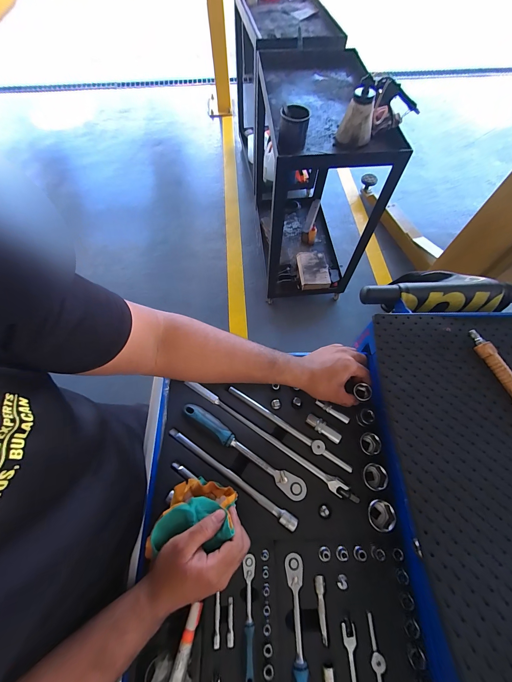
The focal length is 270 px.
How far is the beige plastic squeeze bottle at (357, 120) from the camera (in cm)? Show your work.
Edges: (371, 87), (346, 147)
True span ≈ 23.9 cm
Apparent span = sqrt((371 - 346)^2 + (147 - 87)^2) = 65 px
Depth = focal length * true span / apparent span = 270 * 23.9 / 65 = 99.3 cm
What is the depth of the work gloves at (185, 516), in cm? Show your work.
Edges: (150, 534), (234, 534)
True span ≈ 11.9 cm
Apparent span = 234 - 150 = 84 px
Depth = focal length * true span / apparent span = 270 * 11.9 / 84 = 38.2 cm
